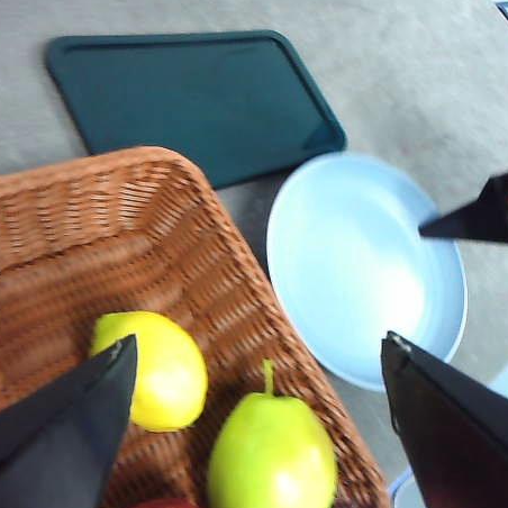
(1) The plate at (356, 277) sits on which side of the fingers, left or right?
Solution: Right.
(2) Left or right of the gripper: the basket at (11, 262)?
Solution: Left.
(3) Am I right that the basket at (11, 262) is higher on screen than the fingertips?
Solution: Yes.
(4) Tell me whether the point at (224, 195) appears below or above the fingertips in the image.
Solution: Above.
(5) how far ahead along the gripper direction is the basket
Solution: About 185 millimetres.
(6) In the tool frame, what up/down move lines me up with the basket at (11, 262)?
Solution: 51 millimetres down.
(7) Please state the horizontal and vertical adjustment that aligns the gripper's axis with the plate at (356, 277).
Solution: 88 millimetres right, then 120 millimetres down.
